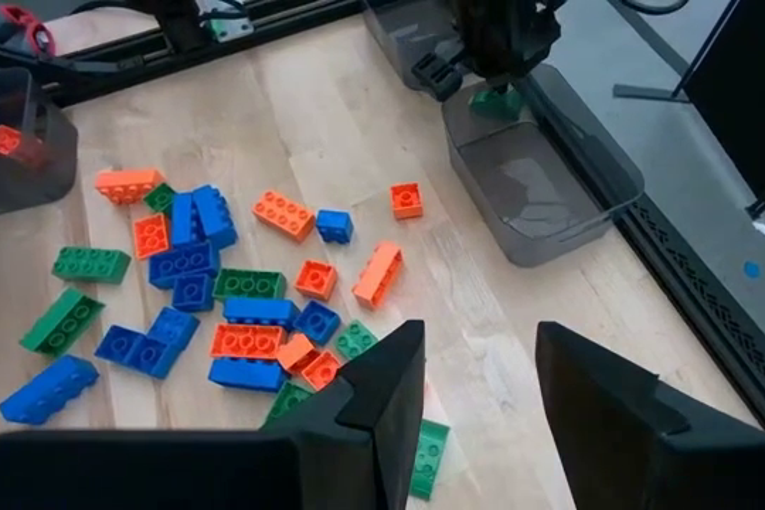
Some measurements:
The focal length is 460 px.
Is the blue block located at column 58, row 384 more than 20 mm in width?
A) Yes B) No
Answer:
A
